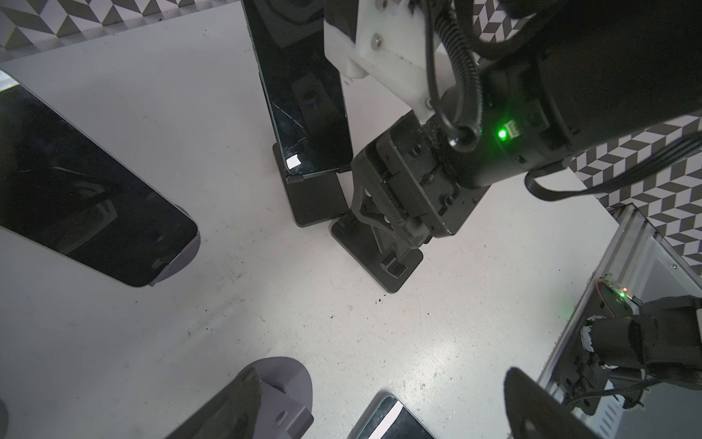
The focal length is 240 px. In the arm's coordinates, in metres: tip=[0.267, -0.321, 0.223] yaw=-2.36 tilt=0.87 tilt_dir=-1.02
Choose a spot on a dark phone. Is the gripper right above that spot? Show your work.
Dark phone: at (301, 79)
Spot straight below the gripper: (325, 349)
Error right in the image ~ -0.048 m
Error up in the image ~ 0.225 m
Image right, in the arm's axes = (cos(yaw), sin(yaw)) = (cos(-2.36), sin(-2.36)) = (-0.710, -0.704)
Image up, in the arm's axes = (-sin(yaw), cos(yaw)) = (0.704, -0.710)
Move = error right * image right + error up * image up = -0.048 * (-0.710, -0.704) + 0.225 * (0.704, -0.710) = (0.192, -0.126) m
New position = tip + move = (0.267, -0.321) + (0.192, -0.126) = (0.459, -0.447) m
Distance to move = sqrt(0.192**2 + (-0.126)**2) = 0.230 m
Lined up (within 0.02 m)? 0.230 >= 0.02, so no
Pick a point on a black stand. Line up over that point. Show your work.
Black stand: at (315, 195)
Spot straight below the gripper: (325, 349)
Error right in the image ~ -0.024 m
Error up in the image ~ 0.176 m
Image right, in the arm's axes = (cos(yaw), sin(yaw)) = (cos(-2.36), sin(-2.36)) = (-0.710, -0.704)
Image up, in the arm's axes = (-sin(yaw), cos(yaw)) = (0.704, -0.710)
Move = error right * image right + error up * image up = -0.024 * (-0.710, -0.704) + 0.176 * (0.704, -0.710) = (0.141, -0.108) m
New position = tip + move = (0.267, -0.321) + (0.141, -0.108) = (0.408, -0.429) m
Distance to move = sqrt(0.141**2 + (-0.108)**2) = 0.178 m
Lined up before moving (within 0.02 m)? 0.178 >= 0.02, so no
